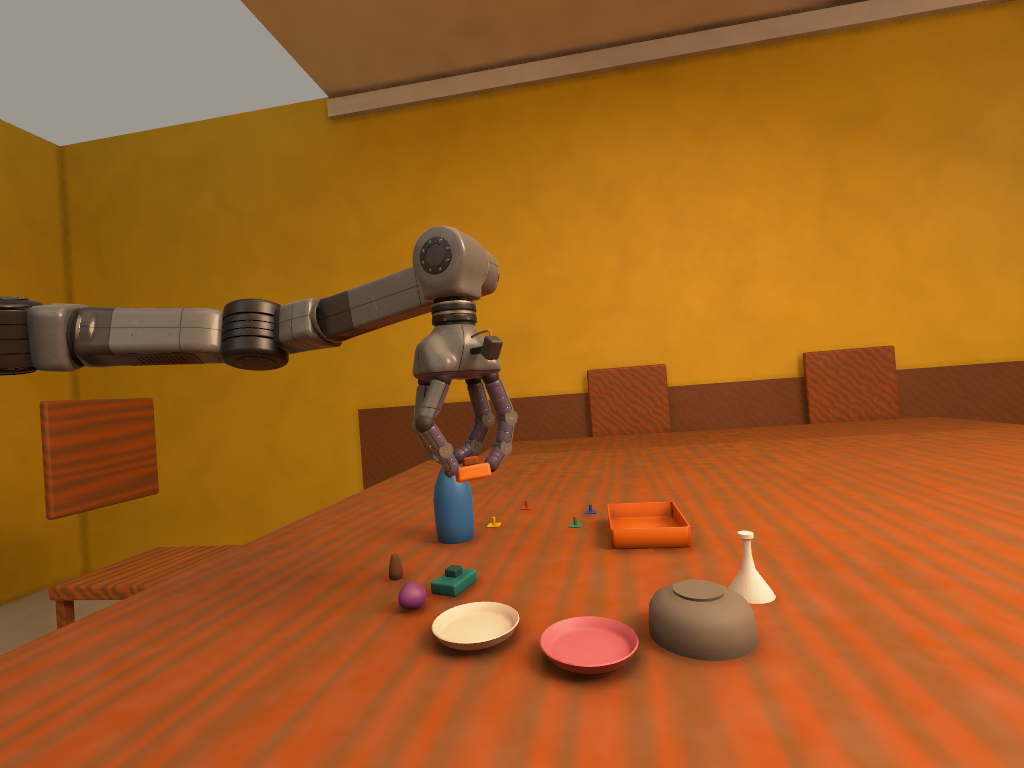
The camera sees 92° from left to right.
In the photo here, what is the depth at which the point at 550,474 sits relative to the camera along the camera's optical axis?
5.257 feet

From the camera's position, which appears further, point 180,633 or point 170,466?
point 170,466

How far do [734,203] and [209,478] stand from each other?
3.672 m

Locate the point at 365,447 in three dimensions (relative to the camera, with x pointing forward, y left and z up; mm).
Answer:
(3082, 915, -397)

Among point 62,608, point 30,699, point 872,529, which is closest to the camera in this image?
point 30,699

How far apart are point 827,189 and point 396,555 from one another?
2.995m

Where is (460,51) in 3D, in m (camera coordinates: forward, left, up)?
(2.808, 0.293, 1.892)

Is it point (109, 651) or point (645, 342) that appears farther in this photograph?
point (645, 342)

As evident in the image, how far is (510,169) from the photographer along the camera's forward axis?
295.7 cm

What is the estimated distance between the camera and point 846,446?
171.6cm

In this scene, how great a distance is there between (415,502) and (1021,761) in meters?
1.163

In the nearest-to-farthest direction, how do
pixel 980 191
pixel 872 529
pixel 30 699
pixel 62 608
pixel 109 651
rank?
pixel 30 699 → pixel 109 651 → pixel 872 529 → pixel 62 608 → pixel 980 191

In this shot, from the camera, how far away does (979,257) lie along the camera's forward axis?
2.560 metres

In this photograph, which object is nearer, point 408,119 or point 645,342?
point 645,342

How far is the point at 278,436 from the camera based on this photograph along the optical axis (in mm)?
3194

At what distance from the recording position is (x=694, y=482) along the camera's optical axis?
131.2cm

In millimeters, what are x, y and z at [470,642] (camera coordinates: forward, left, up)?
(516, 43, -270)

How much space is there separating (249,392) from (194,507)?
0.868 m

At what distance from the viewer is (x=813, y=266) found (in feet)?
8.816

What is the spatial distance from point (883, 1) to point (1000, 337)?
1863 mm

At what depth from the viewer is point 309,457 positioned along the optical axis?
3159 millimetres

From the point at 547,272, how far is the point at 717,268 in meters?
0.954

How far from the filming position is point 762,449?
179.1cm
